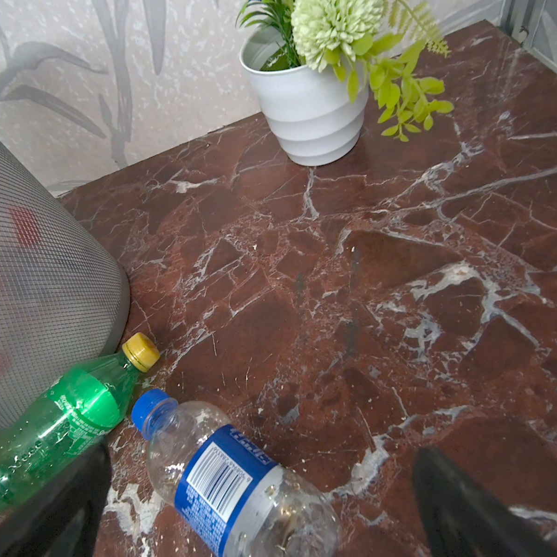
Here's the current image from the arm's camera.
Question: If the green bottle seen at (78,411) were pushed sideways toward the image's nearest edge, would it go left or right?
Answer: Left

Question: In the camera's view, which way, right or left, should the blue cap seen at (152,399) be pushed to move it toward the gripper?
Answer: Right

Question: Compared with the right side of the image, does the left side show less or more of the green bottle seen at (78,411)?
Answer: More

